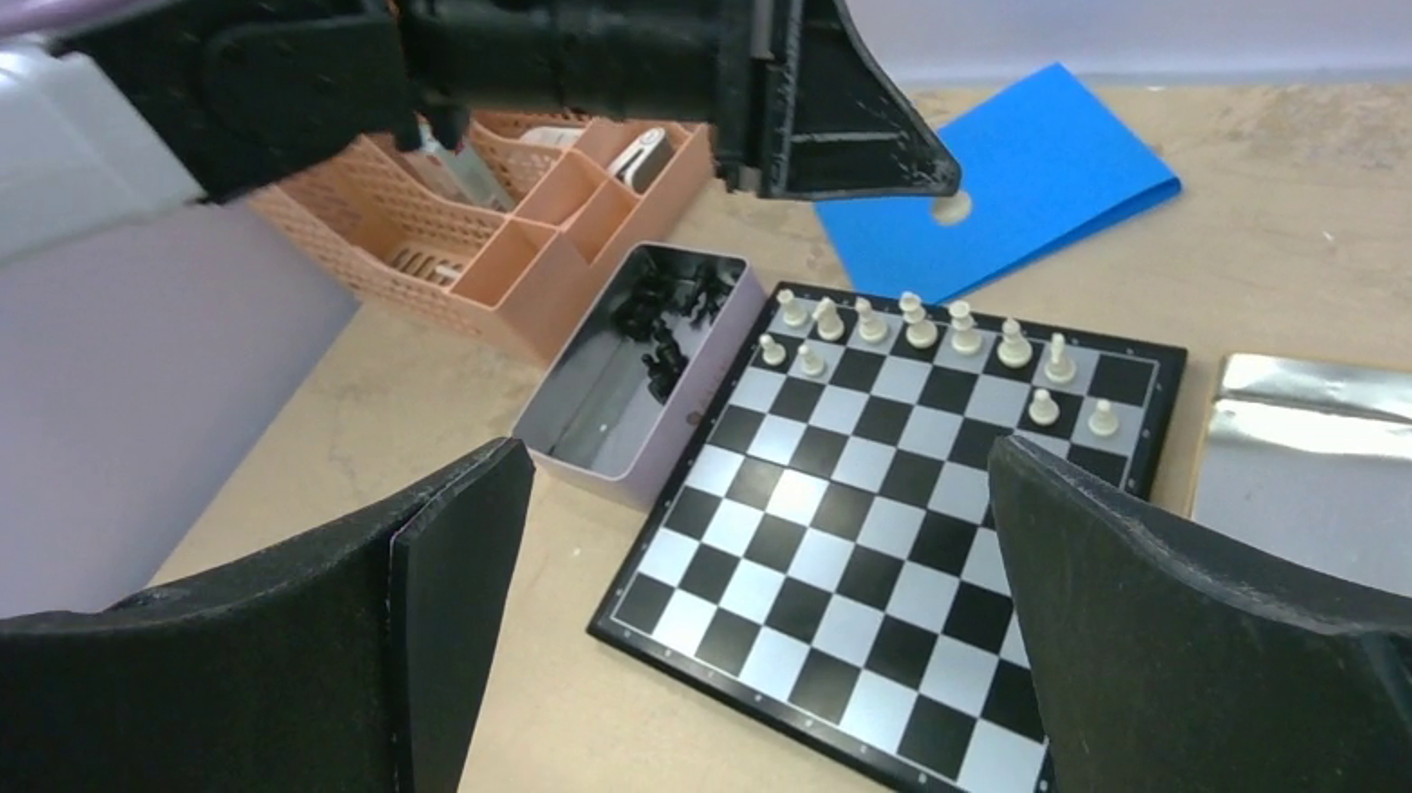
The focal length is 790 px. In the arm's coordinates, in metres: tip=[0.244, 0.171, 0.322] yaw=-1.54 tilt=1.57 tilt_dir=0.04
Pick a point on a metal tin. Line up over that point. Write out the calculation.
Metal tin: at (1349, 463)
Where the gripper would land: (985, 769)
Gap right in the picture ≈ 0.206 m
Gap up in the picture ≈ 0.130 m
Picture right, in the arm's axes = (cos(yaw), sin(yaw)) = (cos(-1.54), sin(-1.54)) = (0.031, -1.000)
Picture up, in the arm's axes = (-sin(yaw), cos(yaw)) = (1.000, 0.031)
Move = gap right * picture right + gap up * picture up = 0.206 * (0.031, -1.000) + 0.130 * (1.000, 0.031) = (0.136, -0.202) m
New position = tip + move = (0.244, 0.171) + (0.136, -0.202) = (0.380, -0.031) m
Length of the move = sqrt(0.136^2 + (-0.202)^2) = 0.244 m
Lined up before the move (within 0.02 m)? 0.244 >= 0.02, so no
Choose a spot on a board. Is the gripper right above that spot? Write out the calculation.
Board: at (811, 593)
Where the gripper would land: (985, 769)
Gap right in the picture ≈ -0.081 m
Gap up in the picture ≈ 0.097 m
Picture right, in the arm's axes = (cos(yaw), sin(yaw)) = (cos(-1.54), sin(-1.54)) = (0.031, -1.000)
Picture up, in the arm's axes = (-sin(yaw), cos(yaw)) = (1.000, 0.031)
Move = gap right * picture right + gap up * picture up = -0.081 * (0.031, -1.000) + 0.097 * (1.000, 0.031) = (0.094, 0.084) m
New position = tip + move = (0.244, 0.171) + (0.094, 0.084) = (0.338, 0.255) m
Length of the move = sqrt(0.094^2 + 0.084^2) = 0.126 m
Lined up (within 0.02 m)? 0.126 >= 0.02, so no
